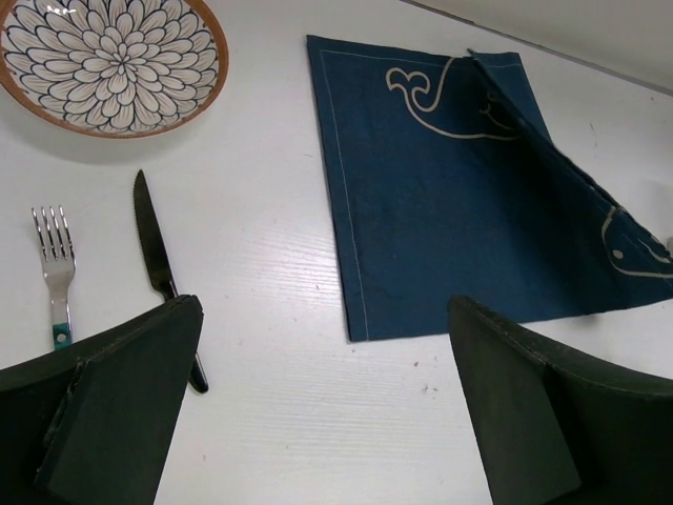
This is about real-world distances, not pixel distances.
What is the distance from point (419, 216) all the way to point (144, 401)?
40.4cm

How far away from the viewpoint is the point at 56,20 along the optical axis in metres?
0.393

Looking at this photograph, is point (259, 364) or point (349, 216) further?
point (349, 216)

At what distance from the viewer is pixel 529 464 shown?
8.8cm

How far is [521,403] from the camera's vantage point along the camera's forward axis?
0.091 meters

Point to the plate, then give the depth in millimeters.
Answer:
[110,58], 406 millimeters

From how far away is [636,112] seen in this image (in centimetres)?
66.8

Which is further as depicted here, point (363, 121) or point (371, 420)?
point (363, 121)

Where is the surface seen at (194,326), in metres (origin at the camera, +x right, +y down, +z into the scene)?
(-0.051, 0.024, 0.143)

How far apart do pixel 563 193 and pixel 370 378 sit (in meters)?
0.342

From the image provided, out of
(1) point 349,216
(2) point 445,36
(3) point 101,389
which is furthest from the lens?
(2) point 445,36

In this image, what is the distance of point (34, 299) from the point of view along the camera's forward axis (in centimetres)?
33.7

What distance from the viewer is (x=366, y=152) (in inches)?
18.77

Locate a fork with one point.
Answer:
[53,263]

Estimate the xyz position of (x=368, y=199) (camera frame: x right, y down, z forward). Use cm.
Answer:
(3.2, -6.6, 46.0)

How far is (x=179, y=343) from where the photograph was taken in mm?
130

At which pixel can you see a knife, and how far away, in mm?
(158, 258), 373 mm

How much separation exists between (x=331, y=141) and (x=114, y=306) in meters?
0.278

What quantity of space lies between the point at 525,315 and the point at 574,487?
44.9 centimetres

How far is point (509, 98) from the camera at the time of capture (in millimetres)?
528
